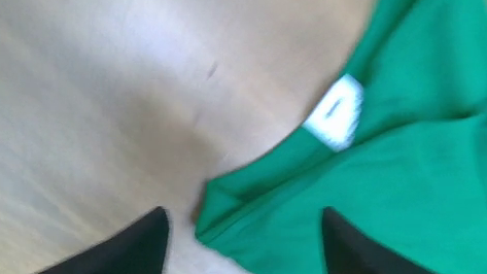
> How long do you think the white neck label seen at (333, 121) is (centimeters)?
3.7cm
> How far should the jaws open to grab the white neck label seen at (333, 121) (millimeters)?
25mm
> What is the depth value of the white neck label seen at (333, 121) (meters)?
0.227m
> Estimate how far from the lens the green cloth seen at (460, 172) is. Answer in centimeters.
25.5cm
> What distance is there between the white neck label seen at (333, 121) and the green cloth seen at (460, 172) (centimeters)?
9.5cm
